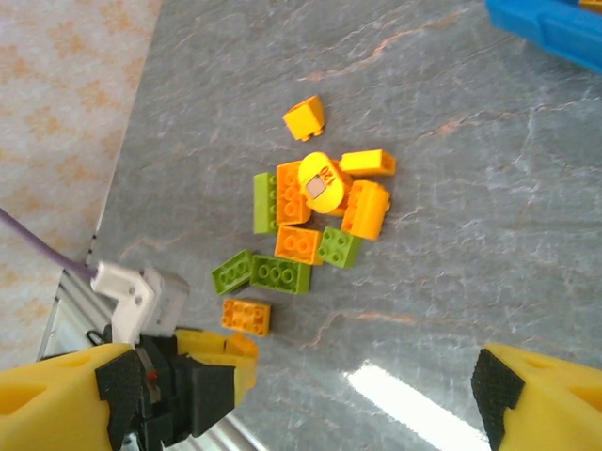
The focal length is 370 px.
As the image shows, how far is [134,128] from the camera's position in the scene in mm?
621

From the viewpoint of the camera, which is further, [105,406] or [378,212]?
[378,212]

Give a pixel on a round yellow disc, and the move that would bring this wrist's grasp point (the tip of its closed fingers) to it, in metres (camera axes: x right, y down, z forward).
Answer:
(320,184), offset (0.014, -0.071, 0.252)

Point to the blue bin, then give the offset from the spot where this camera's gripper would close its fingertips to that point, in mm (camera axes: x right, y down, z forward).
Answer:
[554,29], offset (158, -158, 139)

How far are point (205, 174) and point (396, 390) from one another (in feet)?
1.146

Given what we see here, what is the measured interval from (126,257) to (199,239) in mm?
184

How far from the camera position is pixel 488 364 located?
3.40 inches

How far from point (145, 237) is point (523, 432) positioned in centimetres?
56.9

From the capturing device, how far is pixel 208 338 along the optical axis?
0.329 meters

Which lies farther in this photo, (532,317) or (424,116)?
(424,116)

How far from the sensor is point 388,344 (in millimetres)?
322

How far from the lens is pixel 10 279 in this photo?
65.7 cm

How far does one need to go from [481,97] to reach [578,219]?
120 millimetres

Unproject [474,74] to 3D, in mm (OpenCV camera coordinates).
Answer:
(142, -124, 305)

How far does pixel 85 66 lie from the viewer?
0.634 meters

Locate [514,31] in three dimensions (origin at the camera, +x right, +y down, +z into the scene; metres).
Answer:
(0.151, -0.138, 0.263)

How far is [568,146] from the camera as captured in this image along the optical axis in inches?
10.29

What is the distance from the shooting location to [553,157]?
26.6 centimetres

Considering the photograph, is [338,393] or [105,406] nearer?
[105,406]
